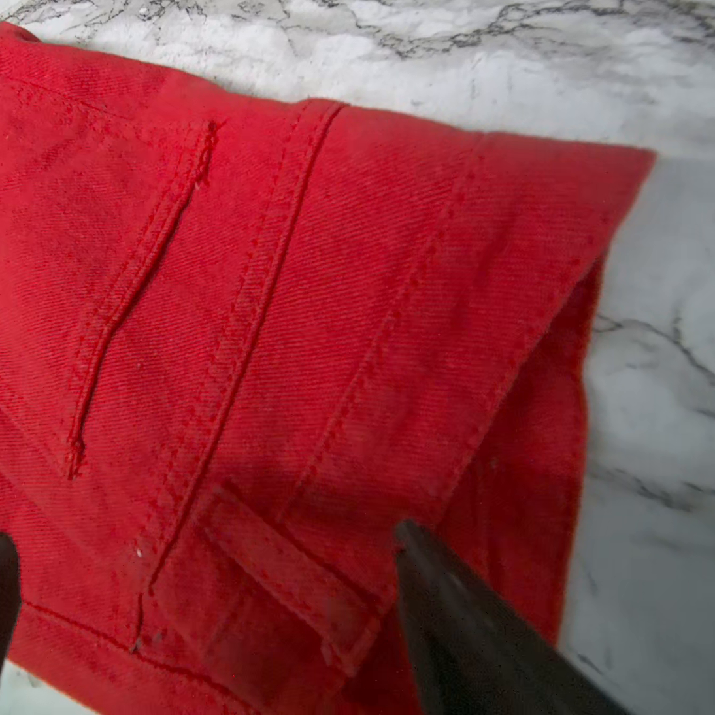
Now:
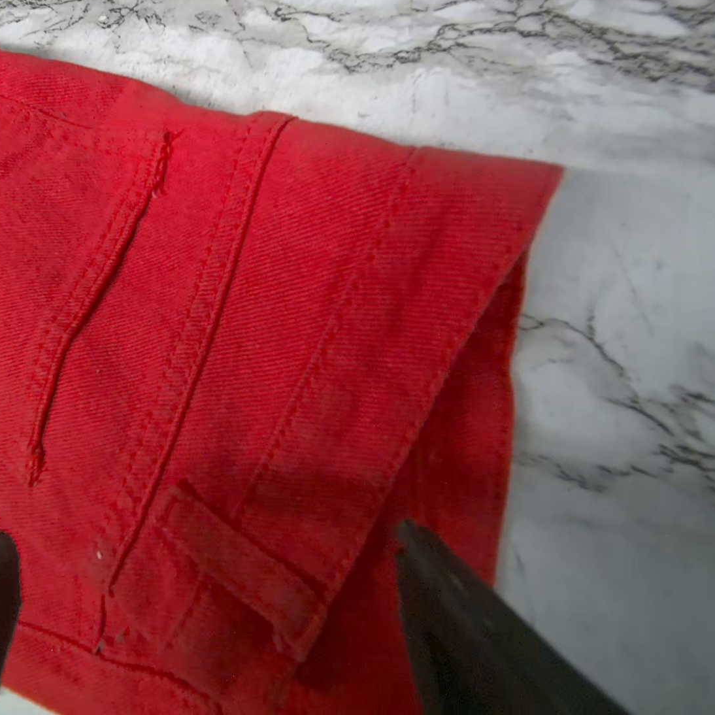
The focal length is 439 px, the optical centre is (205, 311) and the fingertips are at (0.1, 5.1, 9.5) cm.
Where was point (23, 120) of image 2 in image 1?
[65, 112]
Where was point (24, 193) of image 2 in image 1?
[66, 185]
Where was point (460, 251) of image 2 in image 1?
[534, 243]
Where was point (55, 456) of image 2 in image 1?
[94, 450]
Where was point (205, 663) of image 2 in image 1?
[247, 671]
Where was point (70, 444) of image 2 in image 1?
[110, 439]
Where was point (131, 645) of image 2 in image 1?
[169, 646]
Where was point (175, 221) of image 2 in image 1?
[219, 212]
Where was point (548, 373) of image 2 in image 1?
[627, 379]
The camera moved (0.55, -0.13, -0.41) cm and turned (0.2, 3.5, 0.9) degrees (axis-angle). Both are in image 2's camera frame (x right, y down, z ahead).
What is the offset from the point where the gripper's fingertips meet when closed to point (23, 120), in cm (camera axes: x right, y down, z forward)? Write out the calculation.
In image 1: (65, 112)
Lens distortion: small
With the camera's turn undone = (65, 112) rotated by (-0.2, -3.5, -0.9) degrees = (32, 112)
Shift in x = 32 - 23 = 9 px, too small to triangulate
Estimated depth ≈ 17.7 cm
Right of the camera ≈ -7.3 cm
Down from the camera ≈ -7.2 cm
Offset = (right, down, depth) - fingertips = (-7.3, -7.2, 17.7) - (0.1, 5.1, 9.5) = (-7.4, -12.3, 8.2) cm
Between the fingers? no
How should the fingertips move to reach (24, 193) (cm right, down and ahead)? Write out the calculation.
In image 1: (66, 185)
Lens distortion: small
With the camera's turn undone = (66, 185) rotated by (-0.2, -3.5, -0.9) degrees = (34, 186)
Shift in x = 34 - 24 = 10 px
Pixels from centre = 34 - 205 = -171 px
Depth = (focal length · move right - pixels from centre · move ahead) / shift = (439 · 0.55 - (-171) · (-0.41)) / 10 = (241.45 - 70.11) / 10 = 171.34 / 10 = 17.1 cm
Right of the camera ≈ -7.0 cm
Down from the camera ≈ -4.3 cm
Offset = (right, down, depth) - fingertips = (-7.0, -4.3, 17.1) - (0.1, 5.1, 9.5) = (-7.1, -9.4, 7.6) cm
Between the fingers? no
